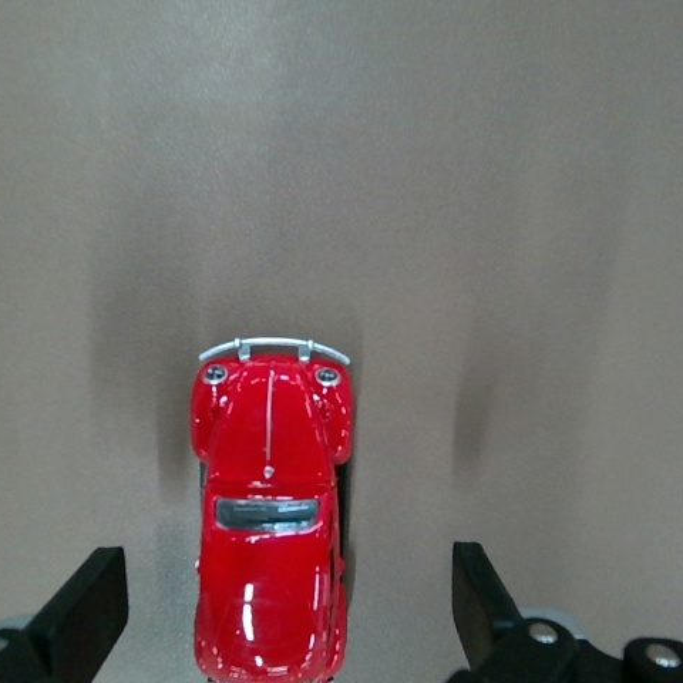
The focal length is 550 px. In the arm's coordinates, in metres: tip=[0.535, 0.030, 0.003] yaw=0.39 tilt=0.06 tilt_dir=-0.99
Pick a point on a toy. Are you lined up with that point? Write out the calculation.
Toy: at (272, 512)
Where the gripper would land: (292, 556)
Offset right in the picture ≈ -0.003 m
Offset up in the picture ≈ 0.021 m
Picture right, in the arm's axes = (cos(yaw), sin(yaw)) = (cos(0.39), sin(0.39)) = (0.925, 0.380)
Picture up, in the arm's axes = (-sin(yaw), cos(yaw)) = (-0.380, 0.925)
Move = offset right × picture right + offset up × picture up = -0.003 × (0.925, 0.380) + 0.021 × (-0.380, 0.925) = (-0.011, 0.018) m
New position = tip + move = (0.535, 0.030) + (-0.011, 0.018) = (0.524, 0.048) m
Distance to move = √((-0.011)² + 0.018²) = 0.021 m
Lined up (within 0.02 m)? 0.021 ≥ 0.02, so no
